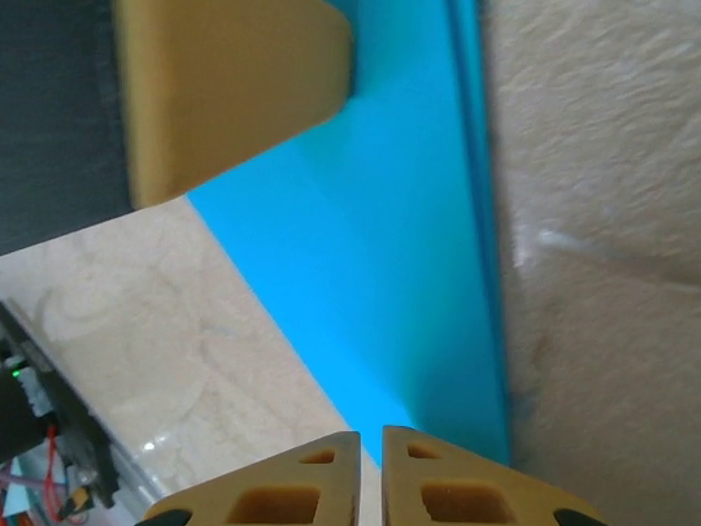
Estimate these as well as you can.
Which would the camera see as farther away: the point at (343, 327) or the point at (501, 31)? Answer: point at (343, 327)
Estimate the camera's range to the point at (314, 77). I need it in metres. Leave out the unit. Answer: 0.077
Find the distance between the point at (688, 220) and the camera. I need it in metres. Leave out the unit. Answer: 0.059
How far is the point at (200, 257) from where the picture was taken? I need it in metres. Leave out the unit. Answer: 0.150
please estimate depth for the point at (631, 244)
I need it in metres. Leave out the unit. Answer: 0.065
If you measured straight from the point at (631, 244) to the point at (488, 281) with a ruler, what would you get? I need it in metres. Leave out the unit. Answer: 0.022
